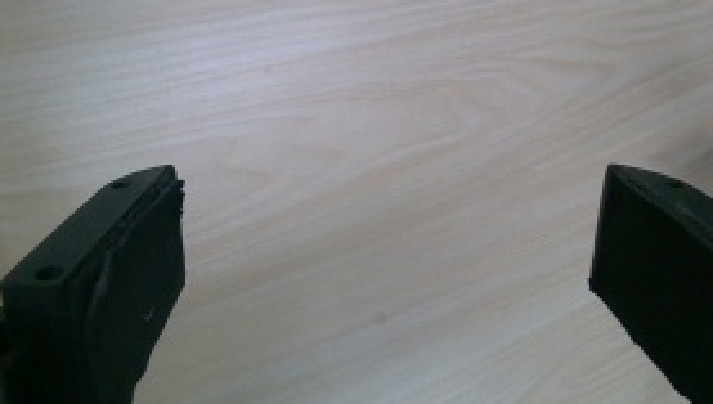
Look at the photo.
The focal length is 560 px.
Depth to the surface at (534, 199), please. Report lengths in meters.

~0.335 m.

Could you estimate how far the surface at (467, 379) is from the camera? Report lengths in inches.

~12.4 in.

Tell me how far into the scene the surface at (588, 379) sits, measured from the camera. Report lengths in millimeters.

~349 mm.

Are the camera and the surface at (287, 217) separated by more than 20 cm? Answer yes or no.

Yes.

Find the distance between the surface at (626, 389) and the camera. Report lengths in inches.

~14.2 in.

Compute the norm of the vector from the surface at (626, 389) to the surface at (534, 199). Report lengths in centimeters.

~13.7 cm.

